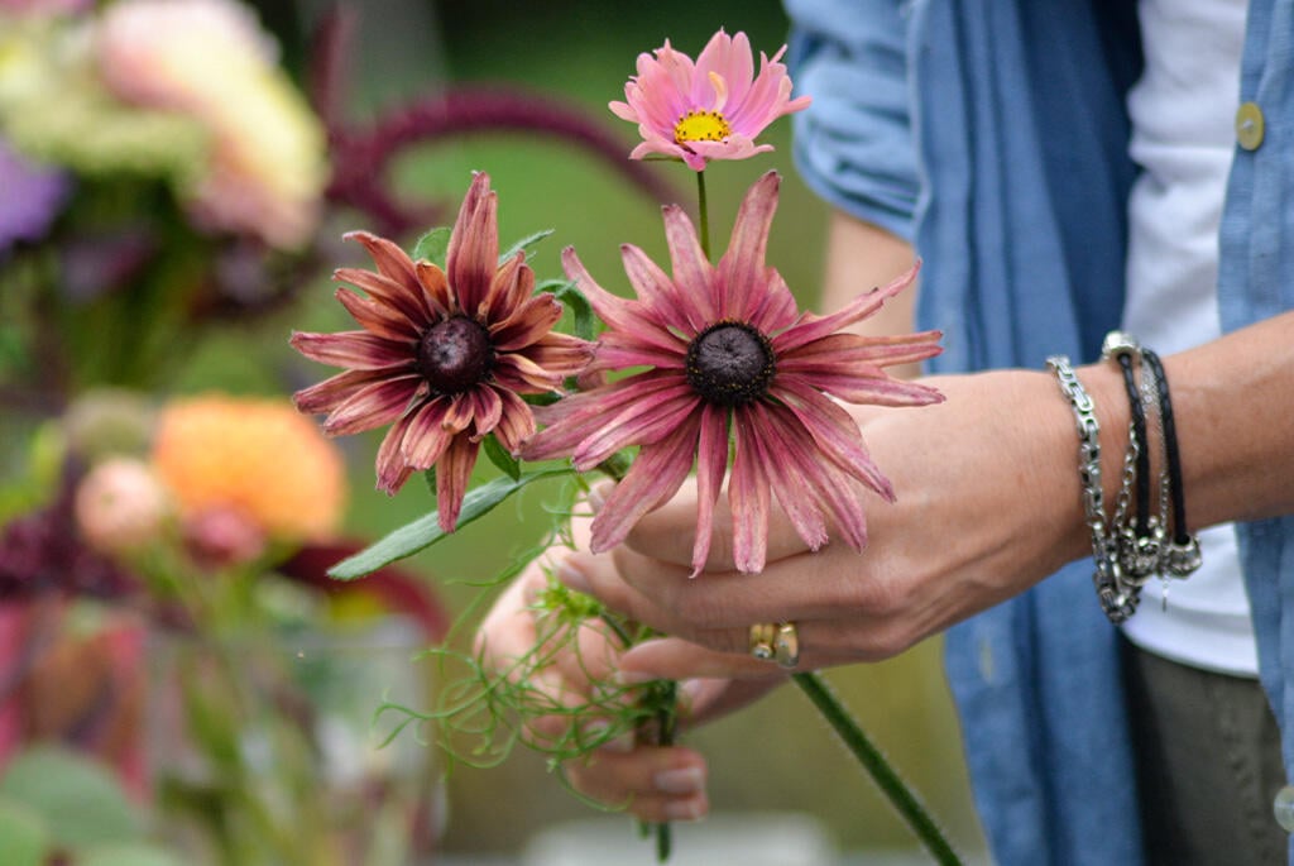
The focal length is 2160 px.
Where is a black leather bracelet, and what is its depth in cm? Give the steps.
Pixel: (1173, 458)
Endpoints: (1149, 349), (1185, 575)
Size in pixels = √((1185 − 1149)² + (575 − 349)²) = 229 px
Actual size ≈ 6.2 cm
Distance from the camera = focal length × actual size / size in pixels = 2160 × 6.2 / 229 = 58.5 cm
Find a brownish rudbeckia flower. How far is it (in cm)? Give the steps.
Pixel: (441, 354)
Endpoints: (379, 488), (495, 196)
Size in pixels = √((495 − 379)² + (488 − 196)²) = 314 px
Actual size ≈ 7.0 cm
Distance from the camera = focal length × actual size / size in pixels = 2160 × 7.0 / 314 = 48.2 cm
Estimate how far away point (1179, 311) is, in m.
0.714
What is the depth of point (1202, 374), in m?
0.578
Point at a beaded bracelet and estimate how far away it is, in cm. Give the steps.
Pixel: (1093, 497)
Endpoints: (1063, 355), (1120, 621)
Size in pixels = √((1120 − 1063)² + (621 − 355)²) = 272 px
Actual size ≈ 7.2 cm
Distance from the camera = focal length × actual size / size in pixels = 2160 × 7.2 / 272 = 57.2 cm
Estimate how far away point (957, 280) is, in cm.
74.0
